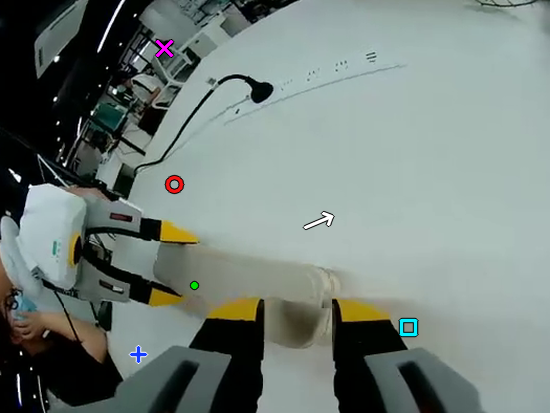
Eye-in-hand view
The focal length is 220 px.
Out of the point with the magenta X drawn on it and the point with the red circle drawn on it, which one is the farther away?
point with the magenta X drawn on it

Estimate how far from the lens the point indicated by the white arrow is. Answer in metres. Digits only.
0.174

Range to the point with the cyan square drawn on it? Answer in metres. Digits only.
0.109

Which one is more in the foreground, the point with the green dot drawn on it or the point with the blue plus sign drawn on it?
point with the green dot drawn on it

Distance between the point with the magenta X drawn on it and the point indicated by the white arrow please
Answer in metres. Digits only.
3.915

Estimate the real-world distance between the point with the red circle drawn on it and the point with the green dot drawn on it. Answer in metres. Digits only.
0.239

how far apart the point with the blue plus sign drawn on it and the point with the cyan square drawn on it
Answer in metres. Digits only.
0.424

